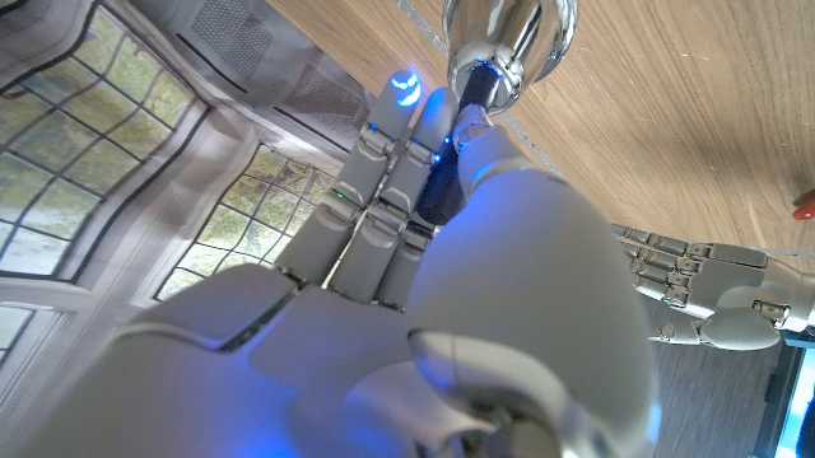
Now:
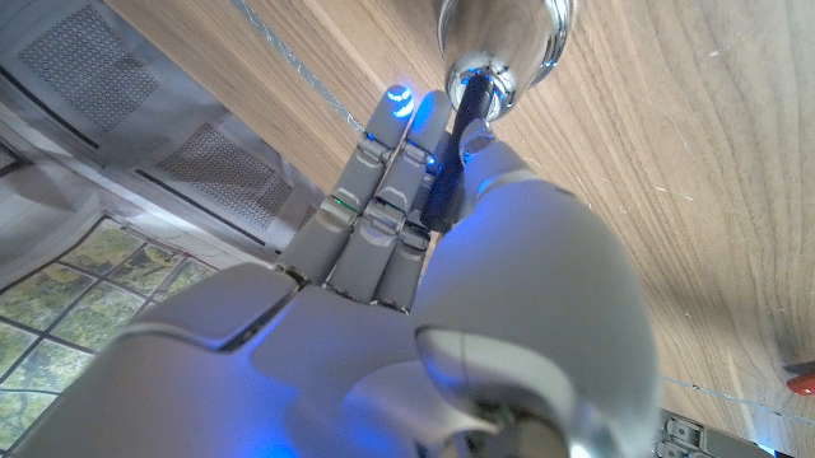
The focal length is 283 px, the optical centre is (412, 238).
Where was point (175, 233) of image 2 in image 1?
[303, 154]
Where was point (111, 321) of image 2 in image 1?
[283, 211]
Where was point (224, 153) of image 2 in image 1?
[324, 88]
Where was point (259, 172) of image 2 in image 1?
[350, 102]
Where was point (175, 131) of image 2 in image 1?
[289, 74]
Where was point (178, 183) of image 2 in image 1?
[301, 115]
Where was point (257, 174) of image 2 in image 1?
[349, 104]
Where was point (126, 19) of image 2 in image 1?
out of view
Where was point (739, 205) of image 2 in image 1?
[742, 57]
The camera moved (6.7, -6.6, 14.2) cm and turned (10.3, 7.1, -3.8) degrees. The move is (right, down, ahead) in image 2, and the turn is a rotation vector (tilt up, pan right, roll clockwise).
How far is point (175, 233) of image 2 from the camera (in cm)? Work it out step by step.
Same point in image 1: (303, 154)
Lens distortion: small
With the camera's turn undone = (303, 154) rotated by (-10.3, -7.1, 3.8) degrees = (270, 196)
Shift in x = 270 − 175 = 95 px
Pixels from centre = 270 − 412 = -142 px
Depth = (focal length × move right − pixels from centre × move ahead) / shift = (283 × 6.7 − (-142) × 14.2) / 95 = (1896.1 − (-2016.4)) / 95 = 3912.5 / 95 = 41.2 cm
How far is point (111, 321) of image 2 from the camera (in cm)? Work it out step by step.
Same point in image 1: (283, 211)
Lens distortion: small
With the camera's turn undone = (283, 211) rotated by (-10.3, -7.1, 3.8) degrees = (239, 252)
Shift in x = 239 − 111 = 128 px
Pixels from centre = 239 − 412 = -173 px
Depth = (focal length × move right − pixels from centre × move ahead) / shift = (283 × 6.7 − (-173) × 14.2) / 128 = (1896.1 − (-2456.6)) / 128 = 4352.7 / 128 = 34.0 cm
